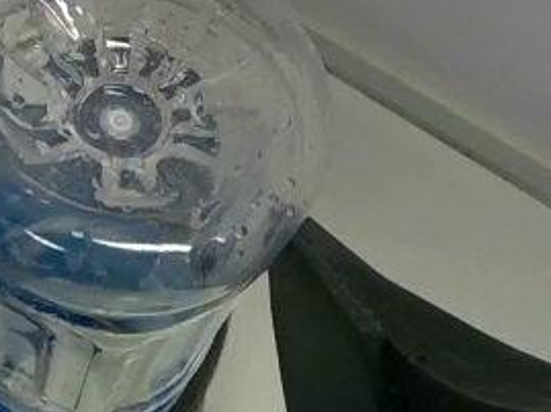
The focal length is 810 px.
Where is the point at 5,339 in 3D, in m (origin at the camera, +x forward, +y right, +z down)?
(0.144, -0.049, 0.024)

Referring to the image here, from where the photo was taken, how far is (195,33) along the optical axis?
0.13 meters

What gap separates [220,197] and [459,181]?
0.50 m

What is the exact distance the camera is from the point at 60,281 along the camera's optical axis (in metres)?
0.12

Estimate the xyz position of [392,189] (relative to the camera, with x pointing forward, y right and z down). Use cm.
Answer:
(59.1, 8.0, -1.3)

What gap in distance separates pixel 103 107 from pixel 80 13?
0.02m

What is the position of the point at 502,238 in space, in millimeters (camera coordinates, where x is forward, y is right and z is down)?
(578, 150, 20)

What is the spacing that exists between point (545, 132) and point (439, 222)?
0.347 ft

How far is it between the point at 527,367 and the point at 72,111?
0.242 feet

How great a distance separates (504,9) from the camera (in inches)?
21.79

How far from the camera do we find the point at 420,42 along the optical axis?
2.048ft

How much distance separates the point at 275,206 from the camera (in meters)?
0.13

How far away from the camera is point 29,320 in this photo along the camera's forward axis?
136mm

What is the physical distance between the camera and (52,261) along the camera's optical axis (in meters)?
0.12

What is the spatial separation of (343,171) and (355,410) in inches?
20.09

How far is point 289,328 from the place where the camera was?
127 mm

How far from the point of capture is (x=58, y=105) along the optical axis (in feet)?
0.40

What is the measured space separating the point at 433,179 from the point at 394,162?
29mm
